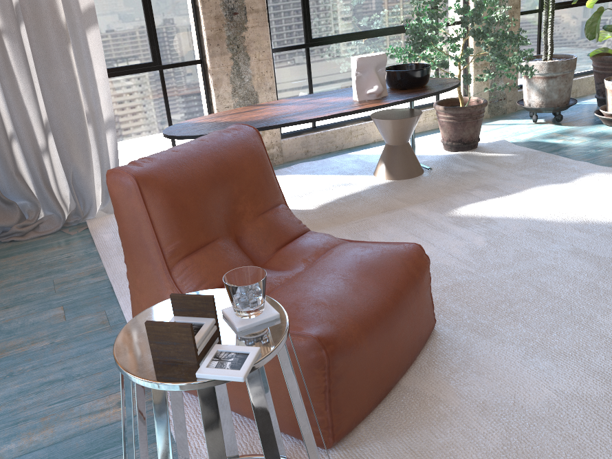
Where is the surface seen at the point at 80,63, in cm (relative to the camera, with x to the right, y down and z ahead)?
(-134, -98, 357)

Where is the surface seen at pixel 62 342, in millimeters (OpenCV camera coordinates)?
(-982, 454, 2446)

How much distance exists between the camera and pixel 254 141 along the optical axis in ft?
7.53

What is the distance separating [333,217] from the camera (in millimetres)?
3404

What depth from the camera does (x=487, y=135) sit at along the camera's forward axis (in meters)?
4.74

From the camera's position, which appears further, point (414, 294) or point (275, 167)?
point (275, 167)

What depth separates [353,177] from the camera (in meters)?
4.05

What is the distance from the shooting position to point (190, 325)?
3.65 ft

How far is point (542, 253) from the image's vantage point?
2771 mm

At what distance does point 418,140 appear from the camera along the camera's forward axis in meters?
4.77

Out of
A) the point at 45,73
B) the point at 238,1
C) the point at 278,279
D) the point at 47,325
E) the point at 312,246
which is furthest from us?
the point at 238,1

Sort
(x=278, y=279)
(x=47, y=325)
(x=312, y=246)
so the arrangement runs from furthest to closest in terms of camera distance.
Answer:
(x=47, y=325)
(x=312, y=246)
(x=278, y=279)

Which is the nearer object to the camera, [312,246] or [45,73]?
[312,246]

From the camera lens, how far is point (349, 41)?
180 inches

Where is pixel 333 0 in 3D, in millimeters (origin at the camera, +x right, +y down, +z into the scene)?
(203, -1669, 4414)

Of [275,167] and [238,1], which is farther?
[275,167]

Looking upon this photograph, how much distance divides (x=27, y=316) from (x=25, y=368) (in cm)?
44

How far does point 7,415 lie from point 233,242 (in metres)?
0.95

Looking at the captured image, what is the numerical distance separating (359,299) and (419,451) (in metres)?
0.46

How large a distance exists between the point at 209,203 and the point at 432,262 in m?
1.19

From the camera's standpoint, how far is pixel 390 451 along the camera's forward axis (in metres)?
1.73

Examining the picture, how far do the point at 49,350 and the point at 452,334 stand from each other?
1555 mm

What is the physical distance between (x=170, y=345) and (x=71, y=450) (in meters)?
0.96
